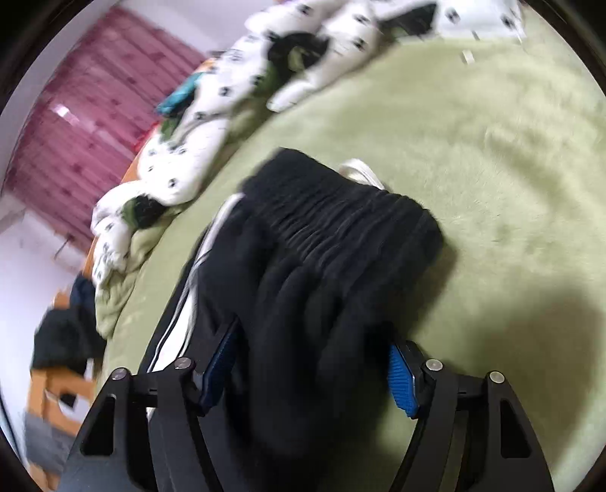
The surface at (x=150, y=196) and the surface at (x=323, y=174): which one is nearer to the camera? surface at (x=323, y=174)
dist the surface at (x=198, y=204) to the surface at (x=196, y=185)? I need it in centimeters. 7.5
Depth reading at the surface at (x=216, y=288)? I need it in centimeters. 15.0
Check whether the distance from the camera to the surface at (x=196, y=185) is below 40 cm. No
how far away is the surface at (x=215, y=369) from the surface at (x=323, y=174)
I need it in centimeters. 13.5
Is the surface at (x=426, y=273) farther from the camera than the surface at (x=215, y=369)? Yes
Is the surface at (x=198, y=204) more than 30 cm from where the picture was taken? Yes
